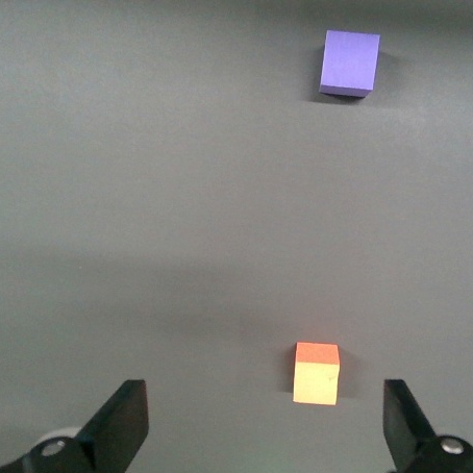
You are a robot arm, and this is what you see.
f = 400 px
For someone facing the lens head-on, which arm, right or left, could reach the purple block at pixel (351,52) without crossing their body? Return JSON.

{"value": "left"}

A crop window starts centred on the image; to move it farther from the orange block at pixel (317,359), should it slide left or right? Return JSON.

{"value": "left"}

